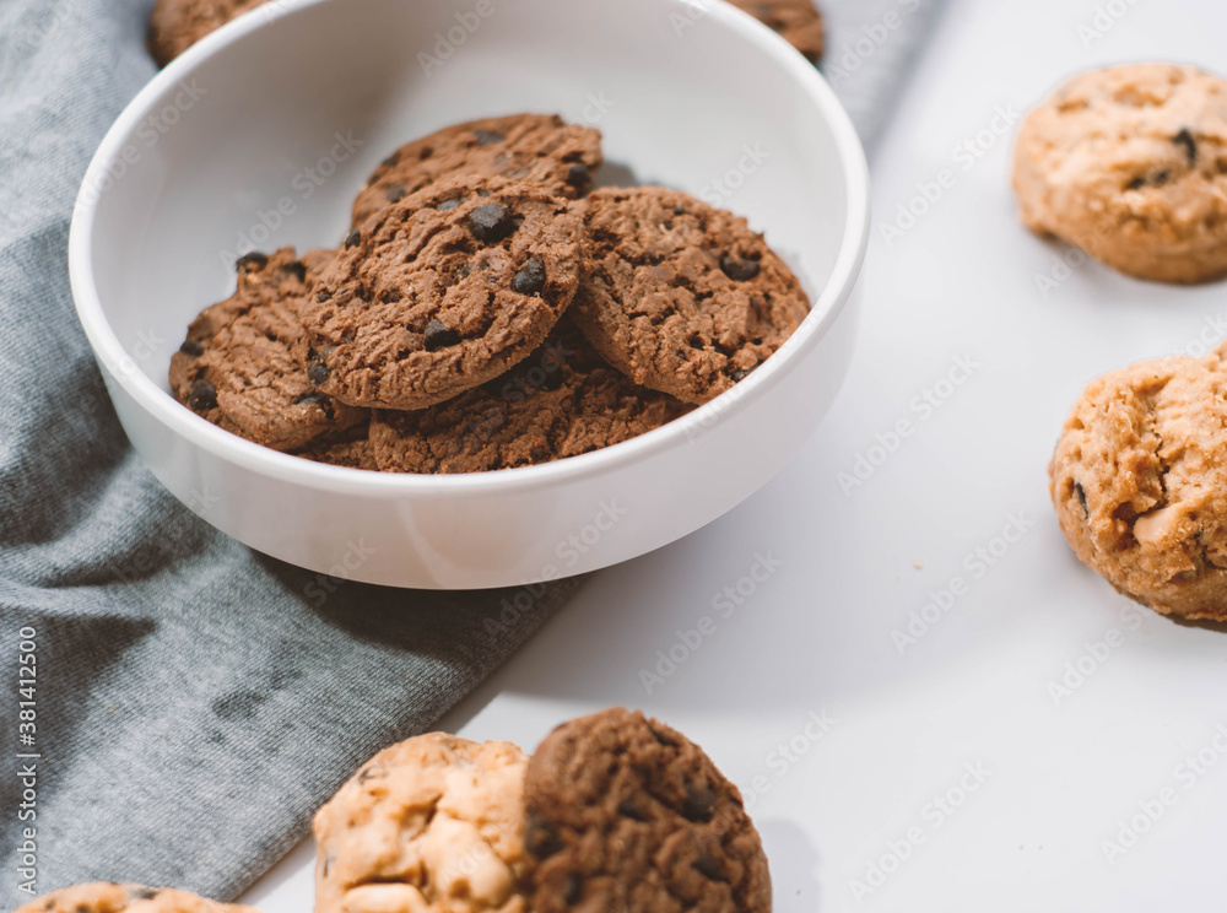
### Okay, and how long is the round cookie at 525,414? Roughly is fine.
Along its longest axis, the round cookie at 525,414 measures 0.06 metres.

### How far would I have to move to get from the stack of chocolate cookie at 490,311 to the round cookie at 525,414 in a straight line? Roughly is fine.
Straight-line distance, the stack of chocolate cookie at 490,311 to the round cookie at 525,414: 0.02 metres.

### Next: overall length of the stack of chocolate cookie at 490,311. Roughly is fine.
Lengthwise, the stack of chocolate cookie at 490,311 comes in at around 0.11 metres.

